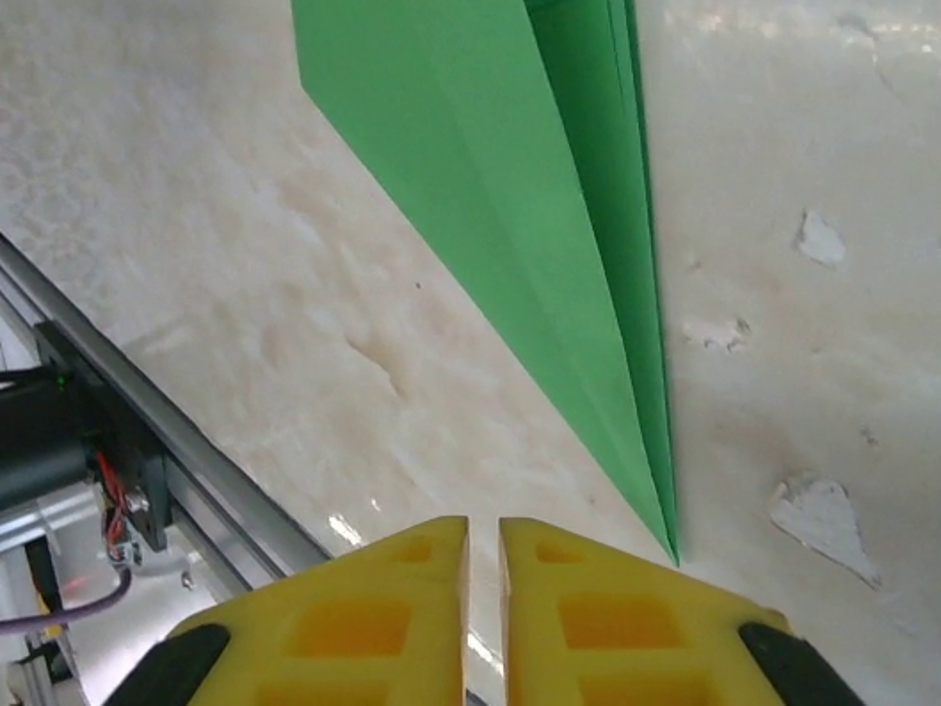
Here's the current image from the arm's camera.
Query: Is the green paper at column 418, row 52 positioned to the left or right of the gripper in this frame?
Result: Left.
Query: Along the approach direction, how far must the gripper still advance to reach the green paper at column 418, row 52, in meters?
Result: 0.082m.
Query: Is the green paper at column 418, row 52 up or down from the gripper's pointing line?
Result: Up.
